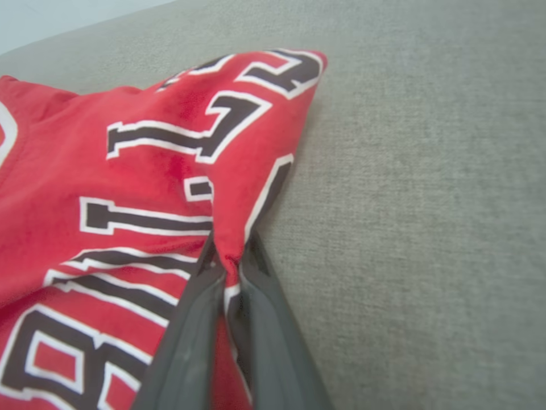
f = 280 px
What depth does the camera see the red cloth @ x=79, y=187 at?
0.091 meters
Find the distance between the spot at x=307, y=283 and the camera.
0.086 meters
how far away is the spot at x=425, y=322 from the camera in this shot
0.076 meters
For this image, determine the depth of the spot at x=381, y=173.
0.100 meters
